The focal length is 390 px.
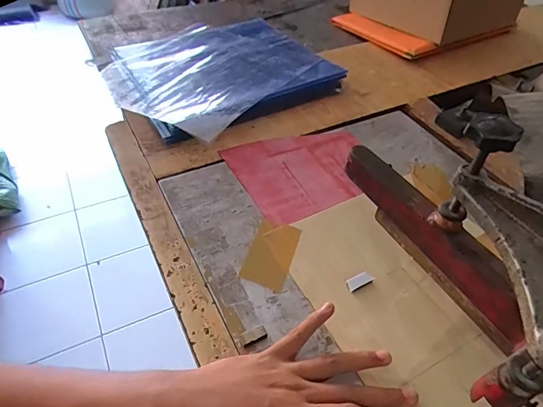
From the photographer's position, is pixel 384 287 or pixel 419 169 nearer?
pixel 384 287

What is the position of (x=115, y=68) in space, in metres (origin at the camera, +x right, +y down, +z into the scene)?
(-0.274, -0.236, 0.685)

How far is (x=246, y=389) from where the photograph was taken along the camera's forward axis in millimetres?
287

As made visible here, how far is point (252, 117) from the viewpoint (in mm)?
583

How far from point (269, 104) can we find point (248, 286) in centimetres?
31.0

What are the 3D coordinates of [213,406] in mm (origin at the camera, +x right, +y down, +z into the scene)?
(-41, 144, 276)

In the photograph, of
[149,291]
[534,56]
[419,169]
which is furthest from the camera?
[149,291]

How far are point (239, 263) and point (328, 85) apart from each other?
366 mm

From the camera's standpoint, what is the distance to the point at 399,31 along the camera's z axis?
82.7 cm

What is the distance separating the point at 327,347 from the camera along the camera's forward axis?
1.158 ft

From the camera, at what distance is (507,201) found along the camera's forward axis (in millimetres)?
280

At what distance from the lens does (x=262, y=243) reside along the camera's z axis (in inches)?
16.84

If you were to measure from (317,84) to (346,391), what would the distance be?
0.47 m

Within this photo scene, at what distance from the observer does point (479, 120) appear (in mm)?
271

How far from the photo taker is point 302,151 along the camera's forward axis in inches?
21.41

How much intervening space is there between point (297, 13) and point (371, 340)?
875 millimetres

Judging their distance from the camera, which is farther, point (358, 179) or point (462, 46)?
point (462, 46)

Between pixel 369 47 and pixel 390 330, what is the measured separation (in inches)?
23.52

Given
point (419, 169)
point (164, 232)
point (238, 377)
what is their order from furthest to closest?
1. point (419, 169)
2. point (164, 232)
3. point (238, 377)

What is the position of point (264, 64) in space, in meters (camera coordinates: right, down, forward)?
(-0.013, -0.247, 0.691)

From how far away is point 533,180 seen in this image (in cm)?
31.8

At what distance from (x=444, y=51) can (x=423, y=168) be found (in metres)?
0.38
